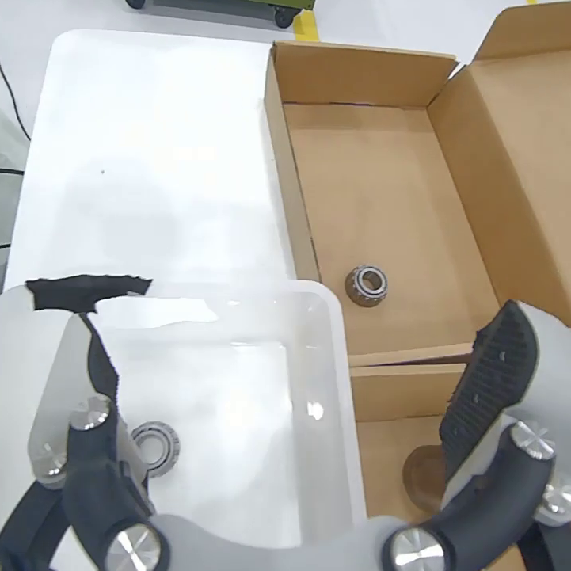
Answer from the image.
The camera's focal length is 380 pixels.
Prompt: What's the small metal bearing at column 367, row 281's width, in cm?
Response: about 3.7 centimeters

